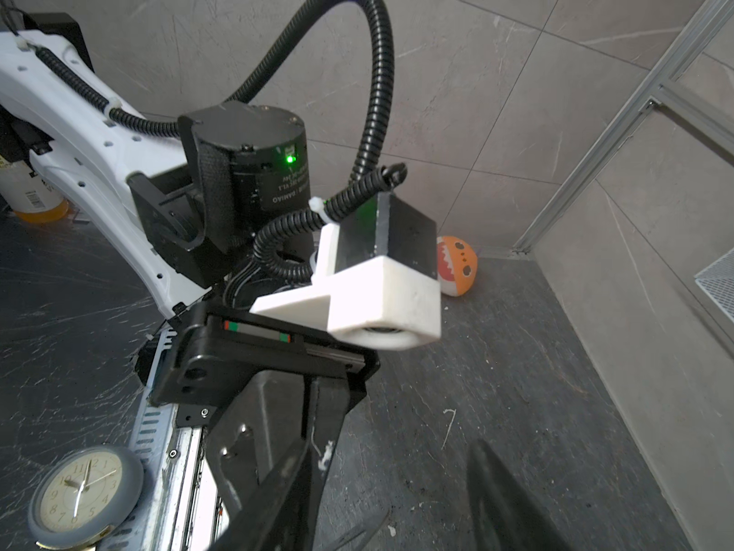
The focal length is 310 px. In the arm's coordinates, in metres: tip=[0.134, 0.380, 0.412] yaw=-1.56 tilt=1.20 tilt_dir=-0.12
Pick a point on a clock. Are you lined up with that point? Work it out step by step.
Clock: at (83, 496)
Spot straight below the gripper: (291, 536)
Offset right in the picture ≈ -0.217 m
Offset up in the picture ≈ 0.027 m
Picture right, in the arm's axes = (cos(yaw), sin(yaw)) = (cos(-1.56), sin(-1.56)) = (0.011, -1.000)
Picture up, in the arm's axes = (-sin(yaw), cos(yaw)) = (1.000, 0.011)
Move = offset right · picture right + offset up · picture up = -0.217 · (0.011, -1.000) + 0.027 · (1.000, 0.011) = (0.025, 0.217) m
Goal = tip + move = (0.134, 0.380) + (0.025, 0.217) = (0.159, 0.597) m
Length of the move = √(0.025² + 0.217²) = 0.218 m
Lined up (within 0.02 m)? 0.218 ≥ 0.02, so no
